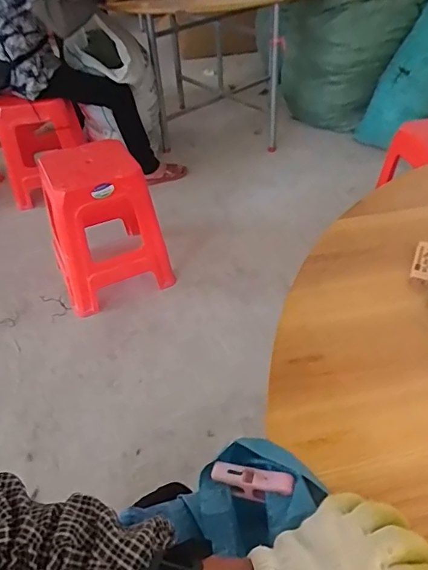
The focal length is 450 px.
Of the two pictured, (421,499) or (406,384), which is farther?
(406,384)

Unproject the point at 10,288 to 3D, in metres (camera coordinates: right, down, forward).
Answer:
(-0.711, 0.012, 1.581)

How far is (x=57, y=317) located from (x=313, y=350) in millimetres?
1209

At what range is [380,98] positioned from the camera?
224.1 centimetres

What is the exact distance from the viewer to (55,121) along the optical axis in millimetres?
1808

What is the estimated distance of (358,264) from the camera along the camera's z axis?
0.585 metres

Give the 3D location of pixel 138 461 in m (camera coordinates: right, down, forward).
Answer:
(-0.199, 0.463, 1.190)

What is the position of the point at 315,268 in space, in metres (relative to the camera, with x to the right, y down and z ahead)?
(0.130, -0.020, 0.579)

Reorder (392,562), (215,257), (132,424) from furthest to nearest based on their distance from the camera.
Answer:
(215,257)
(132,424)
(392,562)

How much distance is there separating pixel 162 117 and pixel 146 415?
1535mm

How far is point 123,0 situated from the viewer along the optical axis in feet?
5.429

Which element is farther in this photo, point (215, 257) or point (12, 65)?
point (215, 257)

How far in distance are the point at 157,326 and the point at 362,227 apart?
997 millimetres

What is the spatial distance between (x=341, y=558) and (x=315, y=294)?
0.985ft

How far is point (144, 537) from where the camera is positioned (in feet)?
1.050

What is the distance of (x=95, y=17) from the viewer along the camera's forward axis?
1613mm

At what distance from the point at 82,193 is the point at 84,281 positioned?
0.316m

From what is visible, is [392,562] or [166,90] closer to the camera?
[392,562]

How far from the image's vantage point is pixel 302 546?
0.311 meters

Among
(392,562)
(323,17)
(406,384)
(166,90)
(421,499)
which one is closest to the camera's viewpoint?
(392,562)

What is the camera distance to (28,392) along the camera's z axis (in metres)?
1.319

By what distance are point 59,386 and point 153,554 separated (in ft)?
3.634

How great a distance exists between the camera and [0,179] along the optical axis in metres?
2.017
